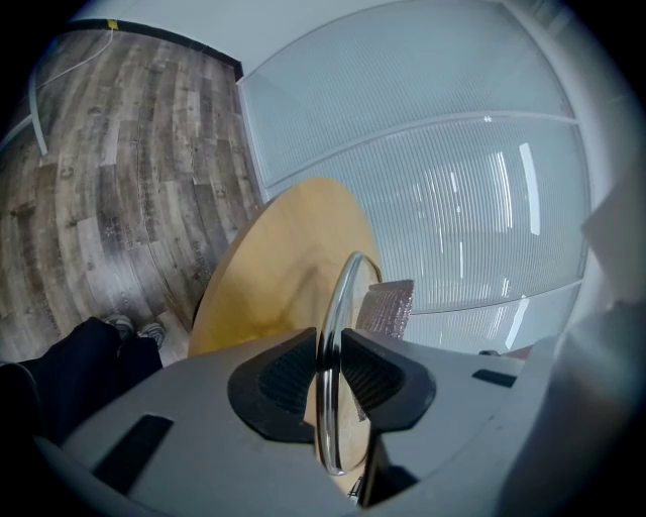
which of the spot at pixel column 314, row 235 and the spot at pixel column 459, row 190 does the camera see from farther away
the spot at pixel column 459, row 190
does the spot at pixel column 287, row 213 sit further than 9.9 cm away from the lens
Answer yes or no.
yes
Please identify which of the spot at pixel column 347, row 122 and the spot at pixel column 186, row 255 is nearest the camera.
the spot at pixel column 186, row 255
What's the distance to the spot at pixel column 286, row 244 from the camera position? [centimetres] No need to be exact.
about 16 cm
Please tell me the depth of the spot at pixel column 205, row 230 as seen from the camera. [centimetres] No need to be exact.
about 64 cm
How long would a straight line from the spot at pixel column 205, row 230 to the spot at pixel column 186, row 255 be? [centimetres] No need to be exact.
about 16 cm
